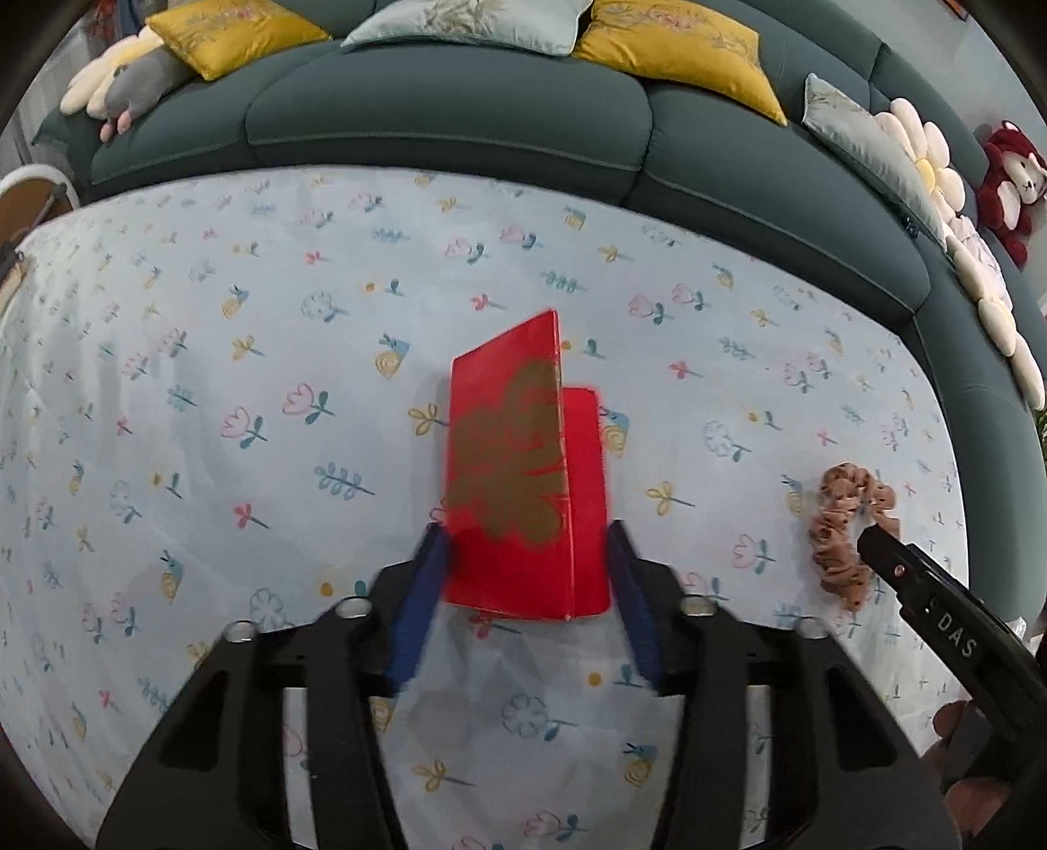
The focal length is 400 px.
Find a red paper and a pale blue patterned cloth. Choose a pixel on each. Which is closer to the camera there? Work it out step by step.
Red paper: pixel (525, 458), depth ~ 10.9 cm
Pale blue patterned cloth: pixel (227, 358), depth ~ 14.9 cm
Depths: 10.9 < 14.9
Closer: red paper
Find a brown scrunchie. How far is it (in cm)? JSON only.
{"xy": [849, 485], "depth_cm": 14.7}
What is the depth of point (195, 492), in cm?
12.3
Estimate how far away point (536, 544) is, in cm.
10.0
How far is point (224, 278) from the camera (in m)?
0.167
